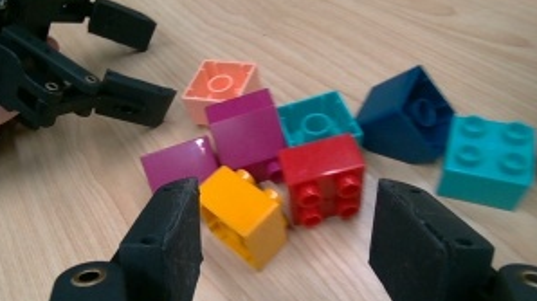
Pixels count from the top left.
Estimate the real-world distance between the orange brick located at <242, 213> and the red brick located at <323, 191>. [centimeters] 3.5 centimeters
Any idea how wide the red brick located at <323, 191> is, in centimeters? 3.0 centimeters
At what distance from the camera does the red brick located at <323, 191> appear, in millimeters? 158 millimeters
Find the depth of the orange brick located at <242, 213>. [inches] 5.8 inches
